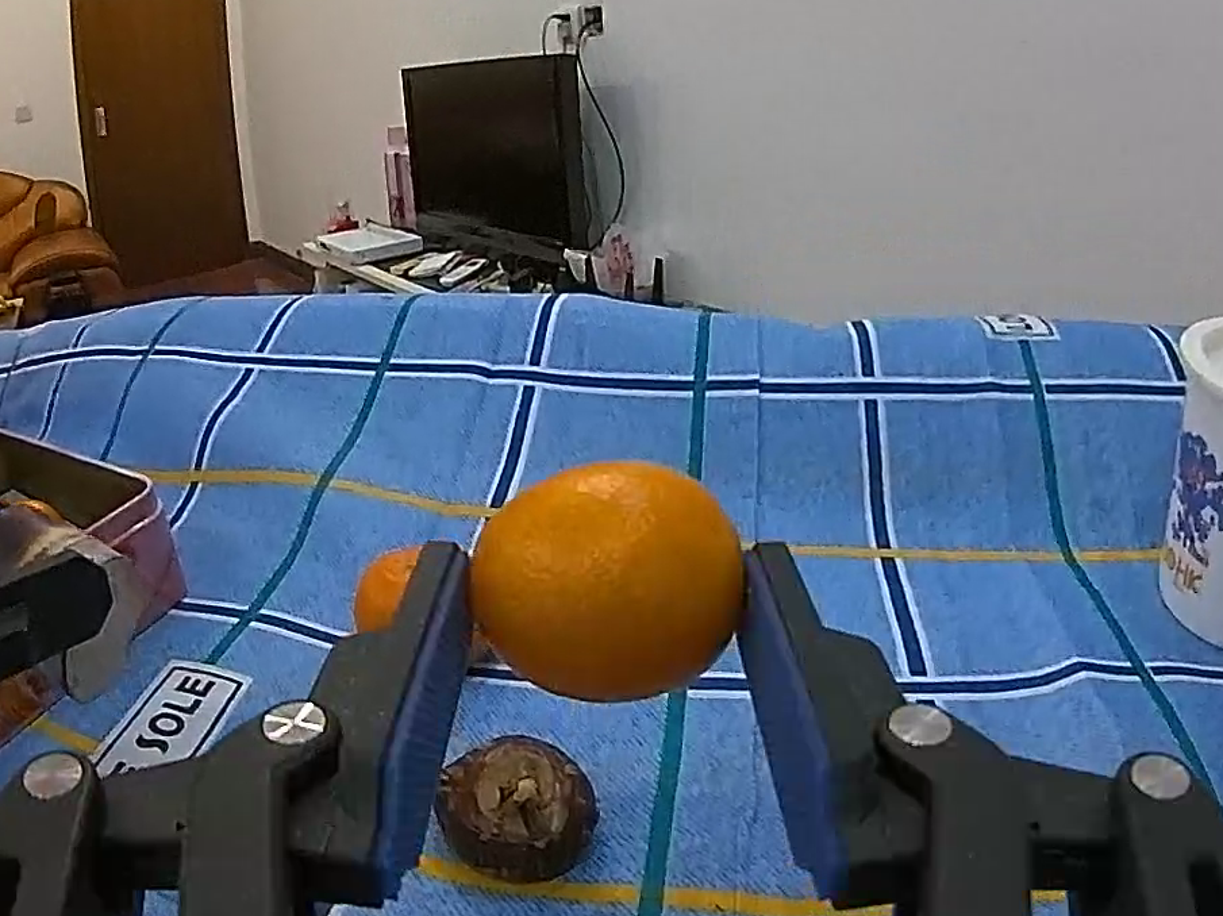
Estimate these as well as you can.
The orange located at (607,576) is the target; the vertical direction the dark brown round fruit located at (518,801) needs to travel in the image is up.
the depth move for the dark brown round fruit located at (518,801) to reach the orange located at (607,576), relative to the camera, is closer
